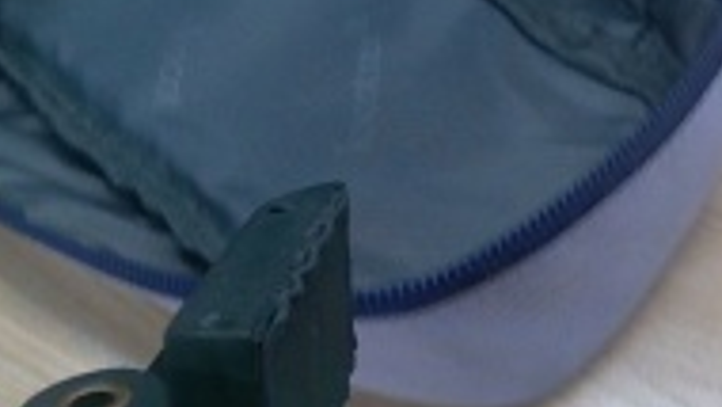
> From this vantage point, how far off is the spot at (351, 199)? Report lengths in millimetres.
181 mm
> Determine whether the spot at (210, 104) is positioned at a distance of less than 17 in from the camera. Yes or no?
yes
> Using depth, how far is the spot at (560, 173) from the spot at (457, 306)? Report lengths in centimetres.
5.5 cm
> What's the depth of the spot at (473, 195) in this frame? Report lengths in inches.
6.9 in
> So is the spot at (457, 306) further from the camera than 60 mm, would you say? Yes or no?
yes
